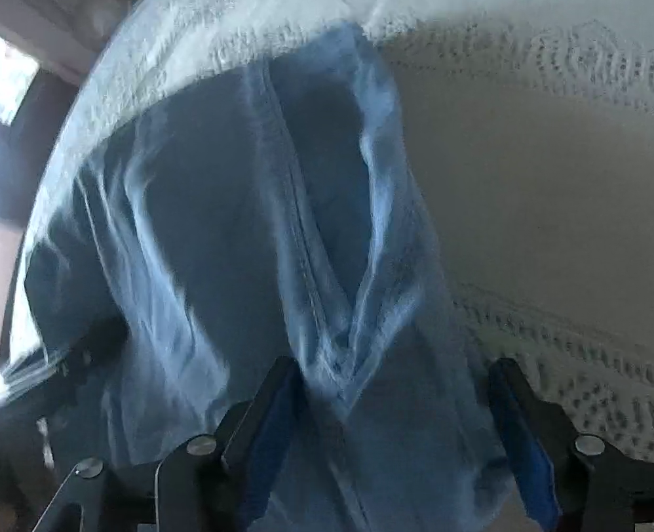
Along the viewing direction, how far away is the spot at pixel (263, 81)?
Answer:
162 millimeters
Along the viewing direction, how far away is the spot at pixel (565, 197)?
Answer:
118 millimeters
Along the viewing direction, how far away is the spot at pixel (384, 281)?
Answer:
106 millimeters
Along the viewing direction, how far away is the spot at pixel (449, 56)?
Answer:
158 millimeters
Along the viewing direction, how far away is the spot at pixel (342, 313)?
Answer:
115 millimeters
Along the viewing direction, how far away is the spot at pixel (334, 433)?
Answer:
104 millimeters
